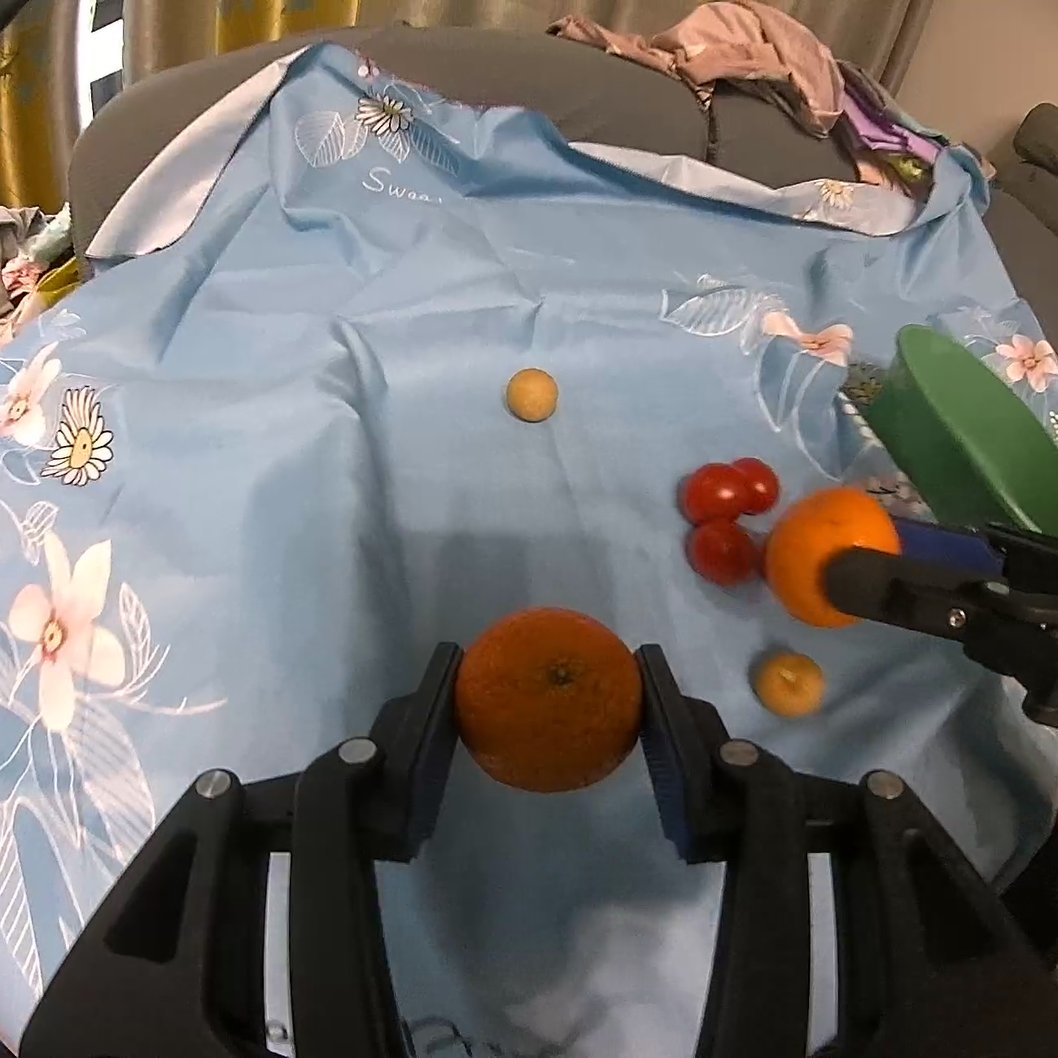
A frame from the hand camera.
Suppose the picture is rotated 270 degrees counterclockwise. Is the green bowl at (x=967, y=442) then in the bottom or top half?

bottom

Pulling the green bowl at (x=967, y=442) to centre it in the picture: is the trailing edge its left or right side?

right

